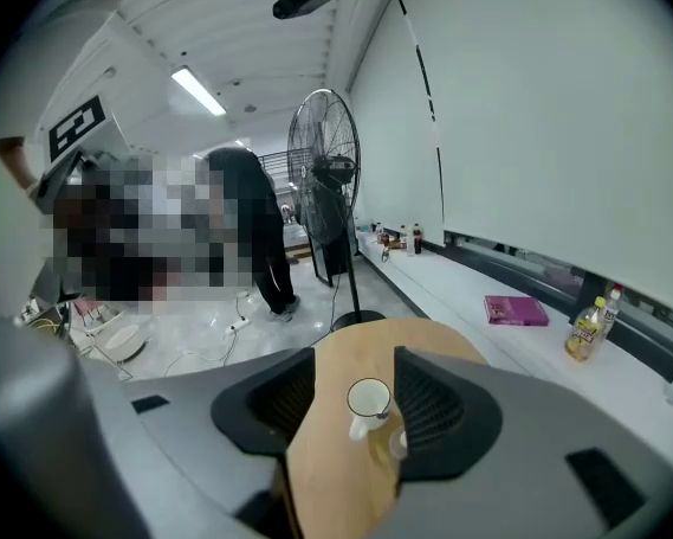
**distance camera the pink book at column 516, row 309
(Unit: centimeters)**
49.1

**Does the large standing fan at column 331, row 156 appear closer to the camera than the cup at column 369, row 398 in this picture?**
no

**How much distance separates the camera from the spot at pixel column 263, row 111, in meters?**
2.530

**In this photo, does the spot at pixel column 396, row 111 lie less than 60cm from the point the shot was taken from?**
no

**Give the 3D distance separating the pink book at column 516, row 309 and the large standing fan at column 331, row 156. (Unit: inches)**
42.1

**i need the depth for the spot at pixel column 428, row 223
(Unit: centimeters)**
113.1

